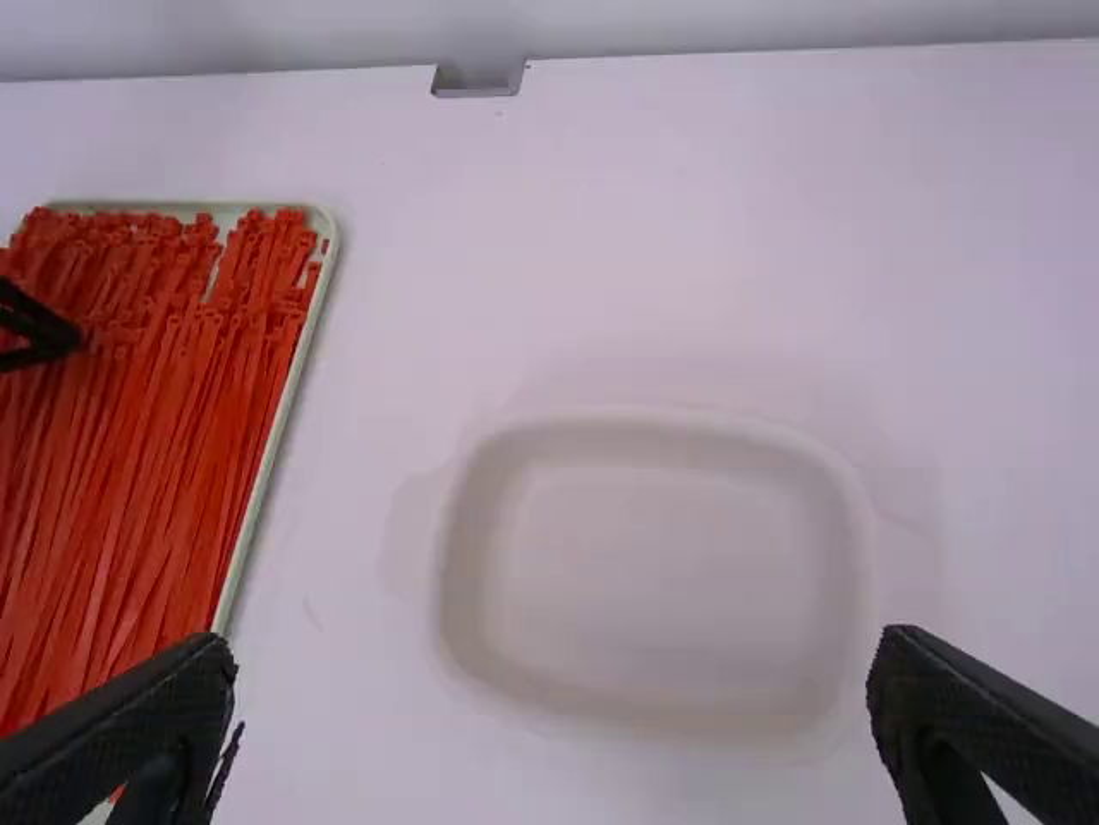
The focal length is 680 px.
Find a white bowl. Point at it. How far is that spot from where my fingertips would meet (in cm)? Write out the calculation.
Where the fingertips would meet: pixel (556, 667), depth ≈ 9.5 cm
White bowl: pixel (655, 571), depth ≈ 32.3 cm
Ahead = object depth - fingertip depth = 32.3 - 9.5 = 22.8 cm
Right of the fingertips ≈ 4.9 cm
Down from the fingertips ≈ 3.8 cm
Total distance = √(ahead² + right² + down²) = √(22.8² + 4.9² + 3.8²) = 23.6 cm
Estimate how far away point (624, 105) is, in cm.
42.9
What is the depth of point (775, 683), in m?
0.294
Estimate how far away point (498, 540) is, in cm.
34.1
